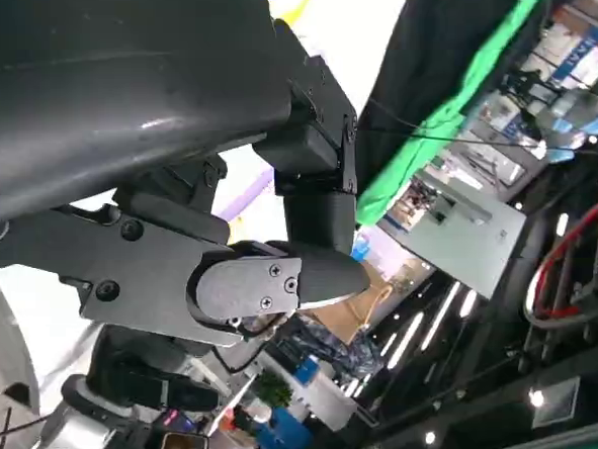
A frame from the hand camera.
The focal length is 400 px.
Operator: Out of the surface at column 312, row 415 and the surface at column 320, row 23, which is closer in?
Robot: surface at column 320, row 23
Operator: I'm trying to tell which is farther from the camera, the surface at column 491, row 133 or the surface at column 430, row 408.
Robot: surface at column 491, row 133
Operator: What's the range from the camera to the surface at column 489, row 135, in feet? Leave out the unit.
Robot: 22.1
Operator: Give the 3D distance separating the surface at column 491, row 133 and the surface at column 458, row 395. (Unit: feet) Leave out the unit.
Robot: 14.9
